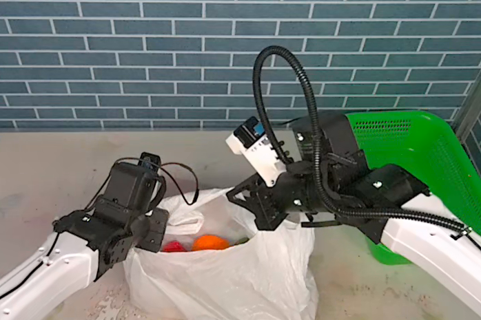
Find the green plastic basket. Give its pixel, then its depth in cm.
(465, 194), 104.3 cm
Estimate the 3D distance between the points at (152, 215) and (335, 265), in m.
0.41
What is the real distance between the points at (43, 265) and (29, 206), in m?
0.58
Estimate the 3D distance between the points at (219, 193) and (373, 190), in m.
0.27
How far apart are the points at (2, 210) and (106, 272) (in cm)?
56.1
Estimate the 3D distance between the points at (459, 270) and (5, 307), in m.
0.44
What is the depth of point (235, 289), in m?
0.84
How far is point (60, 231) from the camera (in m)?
0.61
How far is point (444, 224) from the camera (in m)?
0.51
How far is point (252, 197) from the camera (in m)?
0.68
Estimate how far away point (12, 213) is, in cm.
108.6
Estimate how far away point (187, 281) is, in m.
0.85
